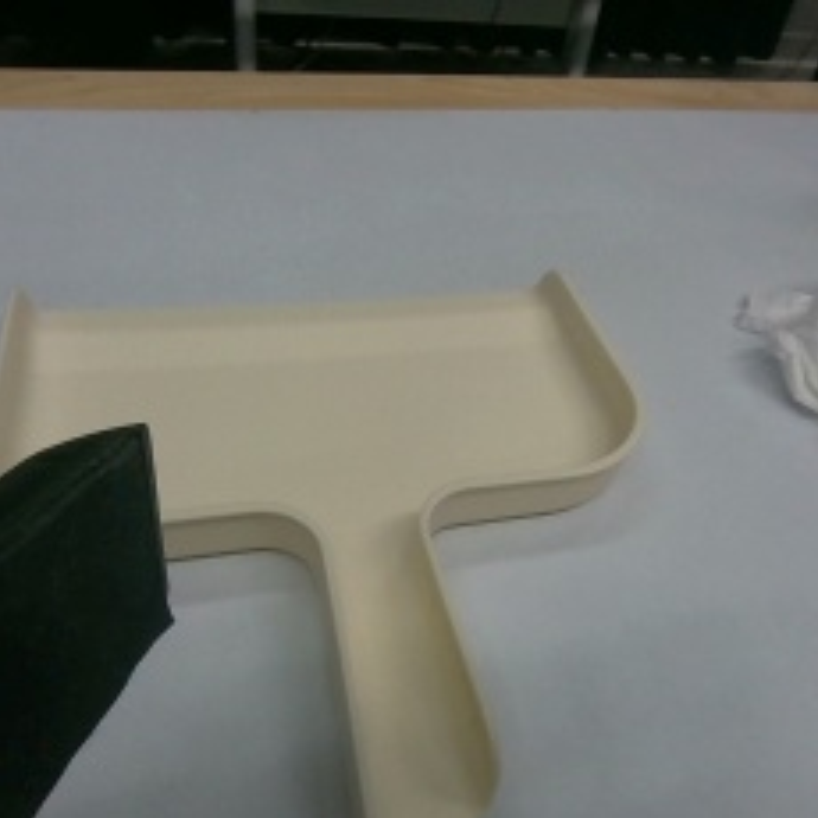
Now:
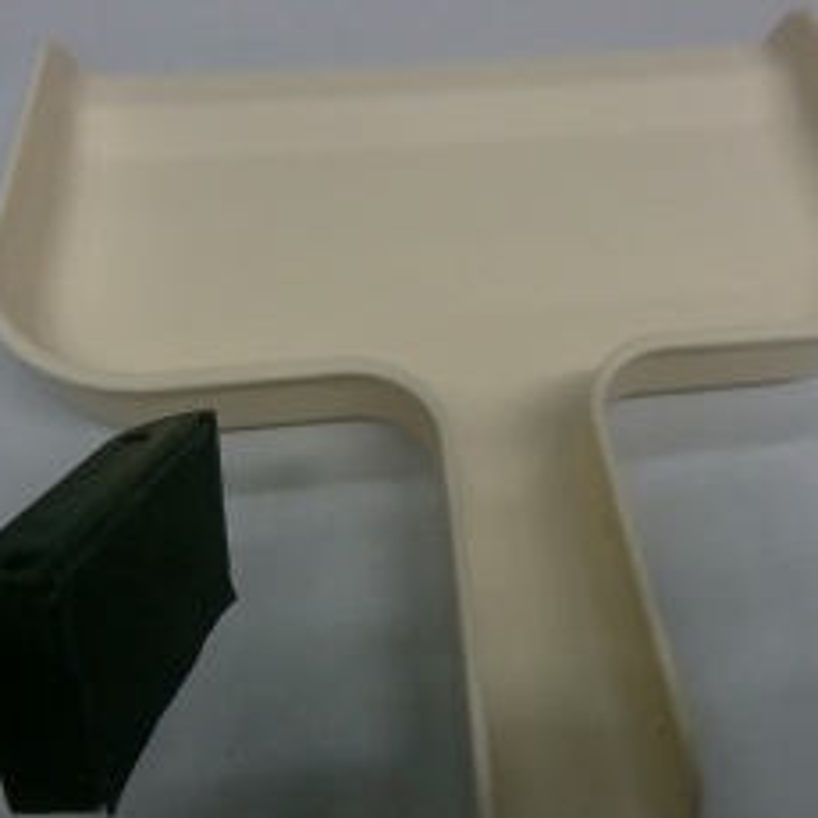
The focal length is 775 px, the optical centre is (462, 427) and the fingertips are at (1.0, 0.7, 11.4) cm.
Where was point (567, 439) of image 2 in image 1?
[408, 549]
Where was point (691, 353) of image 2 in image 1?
[489, 491]
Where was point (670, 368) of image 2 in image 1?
[475, 502]
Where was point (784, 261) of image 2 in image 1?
[550, 431]
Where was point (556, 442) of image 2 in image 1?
[401, 553]
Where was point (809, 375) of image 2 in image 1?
[571, 505]
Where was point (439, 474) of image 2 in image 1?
[320, 579]
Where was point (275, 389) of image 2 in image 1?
[201, 525]
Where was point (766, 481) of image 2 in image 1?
[546, 577]
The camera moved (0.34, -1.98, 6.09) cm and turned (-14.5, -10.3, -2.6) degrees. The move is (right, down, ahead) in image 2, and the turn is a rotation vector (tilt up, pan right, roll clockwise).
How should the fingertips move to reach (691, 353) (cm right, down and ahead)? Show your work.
In image 1: (489, 491)
Lens distortion: small
Corrected for the turn = (489, 491) rotated by (14.5, 10.3, 2.6) degrees = (634, 297)
Shift in x = 634 - 691 = -57 px
Pixels from centre = 634 - 462 = 172 px
Depth = (focal length * move right - pixels from centre * move ahead) / shift = (775 * 0.34 - 172 * 6.09) / (-57) = (263.5 - 1047.48) / (-57) = -783.98 / (-57) = 13.8 cm
Right of the camera = (x - centre x) * depth / focal length = (691 - 462) * 13.8 / 775 = 4.1 cm
Down from the camera = (y - centre y) * depth / focal length = (353 - 427) * 13.8 / 775 = -1.3 cm
From the fingertips = (right, down, depth) - fingertips = (4.1, -1.3, 13.8) - (1.0, 0.7, 11.4) = (3.1, -2.0, 2.4) cm
Is that point where the fingertips would close? no
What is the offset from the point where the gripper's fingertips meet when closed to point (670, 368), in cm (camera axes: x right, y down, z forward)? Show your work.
In image 1: (475, 502)
Lens distortion: small
Corrected for the turn = (475, 502) rotated by (14.5, 10.3, 2.6) degrees = (619, 307)
Shift in y = 307 - 368 = -61 px
Pixels from centre = 307 - 427 = -120 px
Depth = (focal length * move down - pixels from centre * move ahead) / shift = (775 * (-1.98) - (-120) * 6.09) / (-61) = (-1534.5 - (-730.8)) / (-61) = -803.7 / (-61) = 13.2 cm
Right of the camera = (x - centre x) * depth / focal length = (670 - 462) * 13.2 / 775 = 3.5 cm
Down from the camera = (y - centre y) * depth / focal length = (368 - 427) * 13.2 / 775 = -1.0 cm
From the fingertips = (right, down, depth) - fingertips = (3.5, -1.0, 13.2) - (1.0, 0.7, 11.4) = (2.5, -1.7, 1.8) cm
Is that point where the fingertips would close? no
